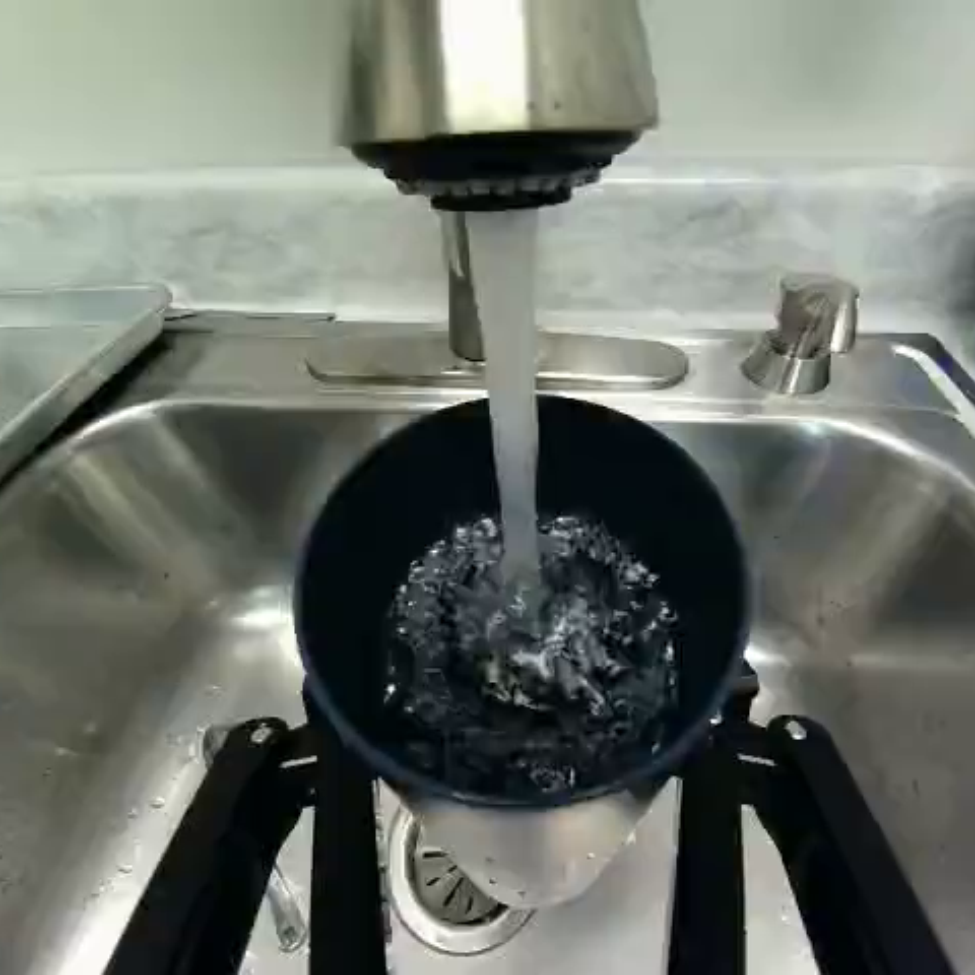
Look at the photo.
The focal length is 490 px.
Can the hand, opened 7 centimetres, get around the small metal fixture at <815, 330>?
yes

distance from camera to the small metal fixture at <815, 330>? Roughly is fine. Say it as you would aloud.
twenty-eight centimetres

